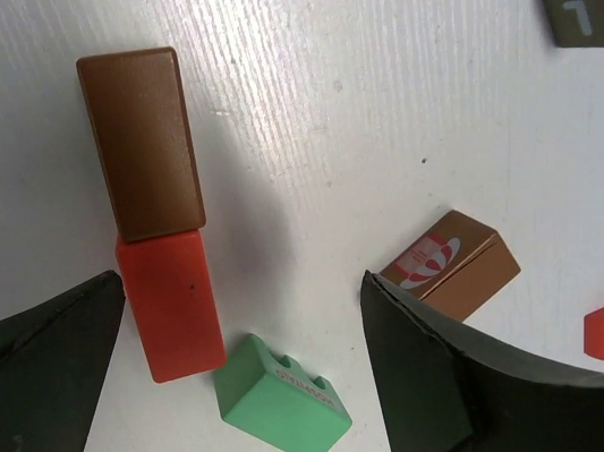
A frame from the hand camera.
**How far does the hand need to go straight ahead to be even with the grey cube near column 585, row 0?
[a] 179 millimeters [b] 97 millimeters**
b

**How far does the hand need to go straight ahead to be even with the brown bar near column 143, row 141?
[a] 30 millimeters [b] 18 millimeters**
a

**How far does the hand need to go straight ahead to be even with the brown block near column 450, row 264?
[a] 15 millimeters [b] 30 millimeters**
b

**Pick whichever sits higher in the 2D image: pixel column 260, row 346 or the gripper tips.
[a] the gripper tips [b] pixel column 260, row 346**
a

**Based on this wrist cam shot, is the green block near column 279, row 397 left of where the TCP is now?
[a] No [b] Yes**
a

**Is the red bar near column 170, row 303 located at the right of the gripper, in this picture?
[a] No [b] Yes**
a

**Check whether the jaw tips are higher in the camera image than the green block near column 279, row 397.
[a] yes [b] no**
a

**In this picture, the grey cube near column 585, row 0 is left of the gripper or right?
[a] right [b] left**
a

